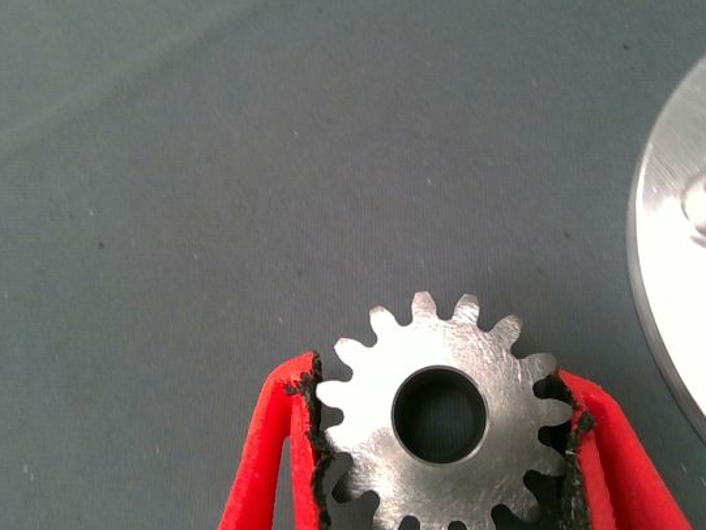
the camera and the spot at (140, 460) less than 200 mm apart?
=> yes
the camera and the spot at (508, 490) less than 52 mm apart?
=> no
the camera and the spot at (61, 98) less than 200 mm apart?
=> yes
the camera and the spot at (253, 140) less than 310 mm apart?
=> yes
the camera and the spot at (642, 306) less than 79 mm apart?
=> no
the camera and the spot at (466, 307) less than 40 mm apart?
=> no
